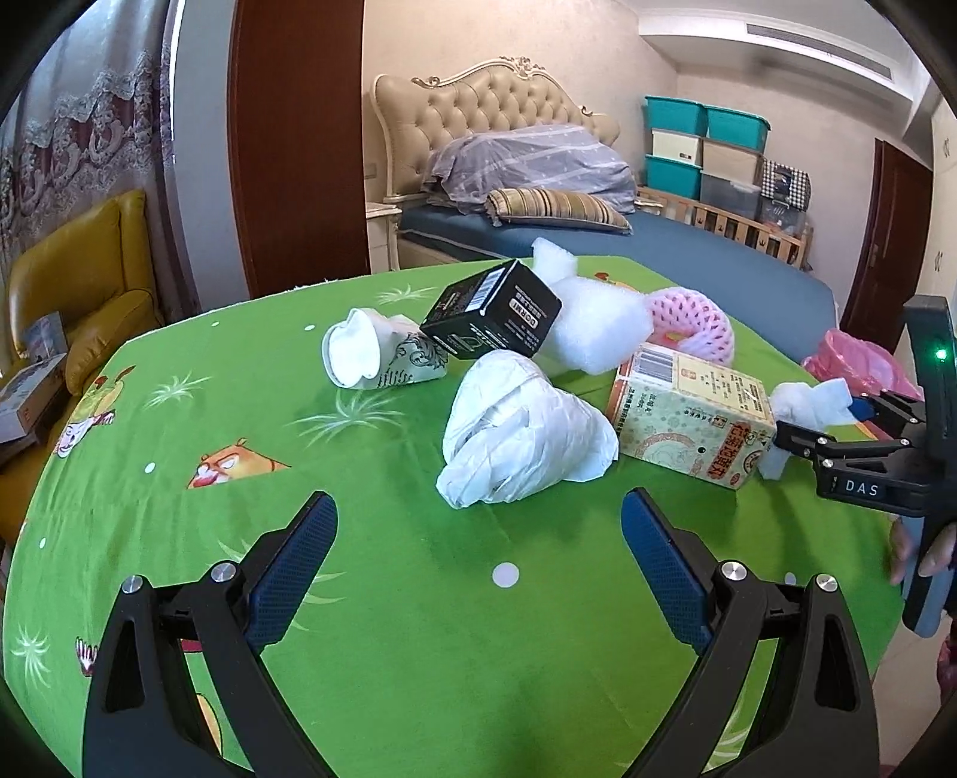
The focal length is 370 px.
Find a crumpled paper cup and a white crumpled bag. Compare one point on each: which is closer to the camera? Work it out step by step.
Crumpled paper cup: at (377, 356), depth ≈ 21.1 cm
White crumpled bag: at (521, 428), depth ≈ 15.1 cm
Comparison: 15.1 < 21.1
Closer to the camera: white crumpled bag
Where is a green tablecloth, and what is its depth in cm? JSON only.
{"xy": [419, 599], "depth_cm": 13.8}
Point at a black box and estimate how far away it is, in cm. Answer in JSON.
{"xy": [494, 312], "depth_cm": 17.7}
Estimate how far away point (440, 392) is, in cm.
25.1
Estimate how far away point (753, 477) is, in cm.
18.7
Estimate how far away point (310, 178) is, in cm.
56.6
